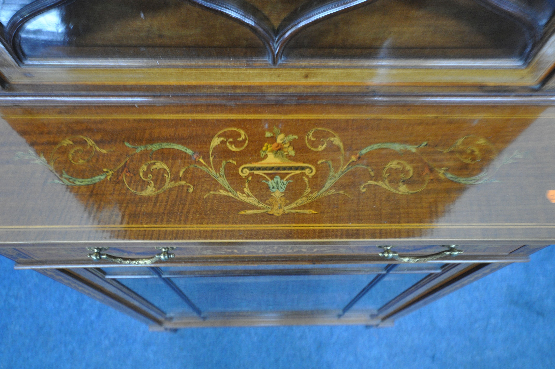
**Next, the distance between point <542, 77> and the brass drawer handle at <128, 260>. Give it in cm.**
I'd say 62.9 cm.

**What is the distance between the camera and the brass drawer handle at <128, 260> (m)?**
0.519 m from the camera.

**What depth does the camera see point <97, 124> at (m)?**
Approximately 0.521 m.

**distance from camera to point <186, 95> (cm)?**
Its depth is about 52.9 cm.

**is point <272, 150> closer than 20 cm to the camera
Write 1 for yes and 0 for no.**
0

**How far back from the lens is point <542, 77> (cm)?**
I'd say 52.5 cm.

